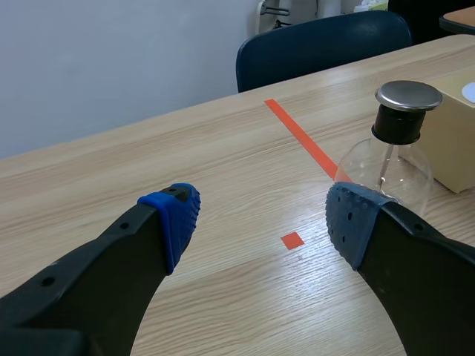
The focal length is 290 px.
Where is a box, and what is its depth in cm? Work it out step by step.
Position in the image: (446, 141)
Endpoints: (444, 77), (444, 185)
Size in pixels = 185 - 77 = 108 px
Real size: about 12.6 cm
Depth = focal length * real size / size in pixels = 290 * 12.6 / 108 = 33.8 cm
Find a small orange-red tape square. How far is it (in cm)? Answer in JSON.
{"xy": [291, 240], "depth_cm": 33.2}
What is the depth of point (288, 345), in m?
0.253
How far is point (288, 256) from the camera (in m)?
0.317
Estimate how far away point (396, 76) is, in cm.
57.1
